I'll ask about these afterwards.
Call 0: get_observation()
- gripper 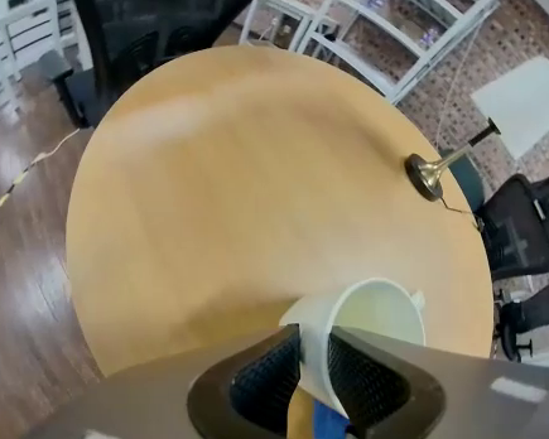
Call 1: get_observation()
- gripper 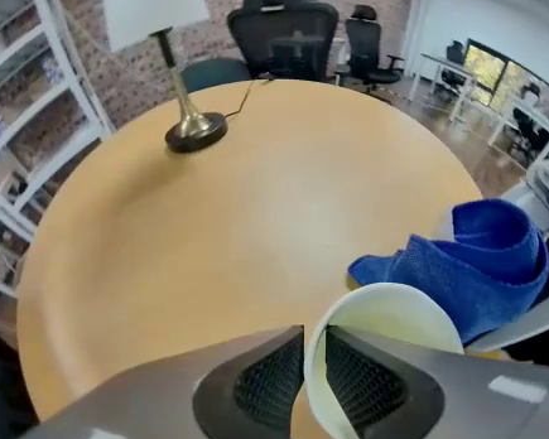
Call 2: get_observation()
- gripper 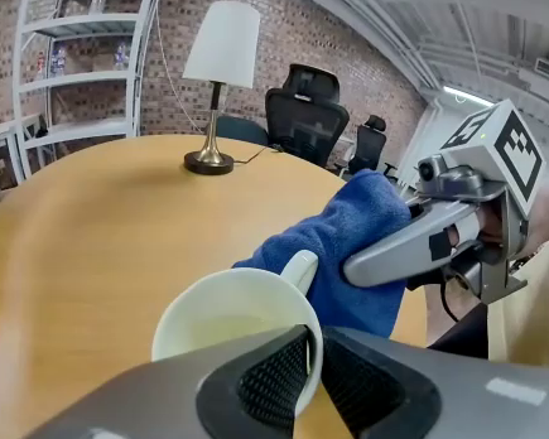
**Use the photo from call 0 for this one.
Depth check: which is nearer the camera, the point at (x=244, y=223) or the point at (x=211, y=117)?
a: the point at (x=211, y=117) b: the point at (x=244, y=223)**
b

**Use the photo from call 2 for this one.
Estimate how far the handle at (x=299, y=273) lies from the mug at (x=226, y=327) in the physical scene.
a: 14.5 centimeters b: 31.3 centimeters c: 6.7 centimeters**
c

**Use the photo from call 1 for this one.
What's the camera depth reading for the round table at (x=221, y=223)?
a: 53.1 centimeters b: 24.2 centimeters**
b

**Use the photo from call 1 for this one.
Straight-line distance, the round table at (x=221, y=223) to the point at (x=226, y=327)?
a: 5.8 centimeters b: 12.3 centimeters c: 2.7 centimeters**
b

